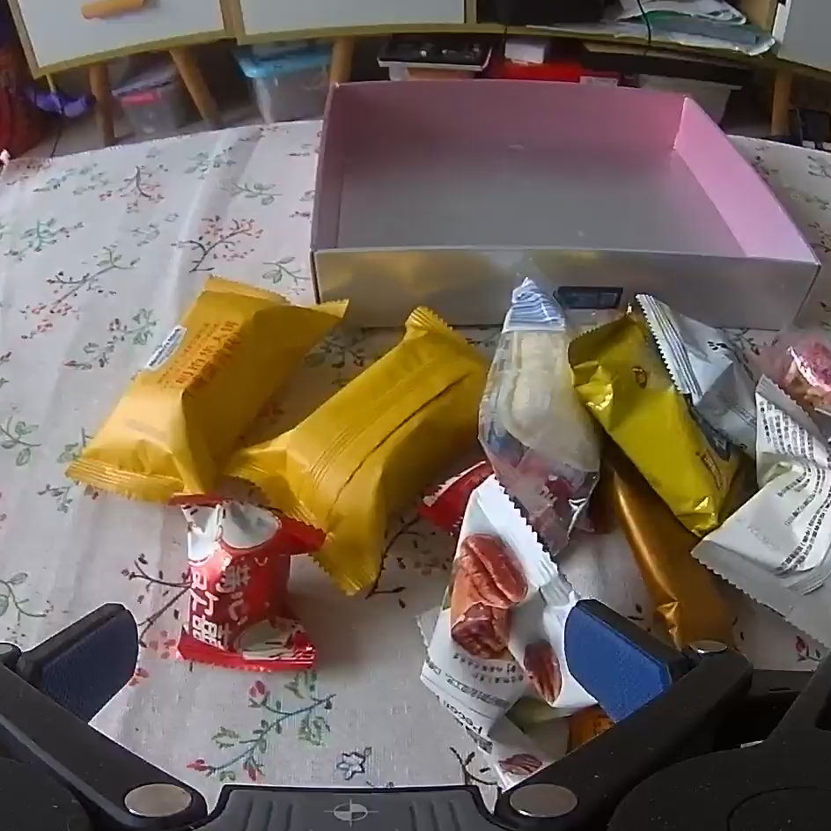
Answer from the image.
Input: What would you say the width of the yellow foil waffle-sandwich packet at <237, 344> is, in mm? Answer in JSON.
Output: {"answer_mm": 49}
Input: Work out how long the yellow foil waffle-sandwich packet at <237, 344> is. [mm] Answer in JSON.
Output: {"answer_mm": 102}
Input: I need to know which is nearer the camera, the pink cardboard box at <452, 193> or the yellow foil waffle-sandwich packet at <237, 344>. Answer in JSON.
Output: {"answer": "yellow foil waffle-sandwich packet"}
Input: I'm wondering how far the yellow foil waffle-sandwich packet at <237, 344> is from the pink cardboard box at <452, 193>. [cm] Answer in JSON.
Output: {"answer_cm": 19.0}
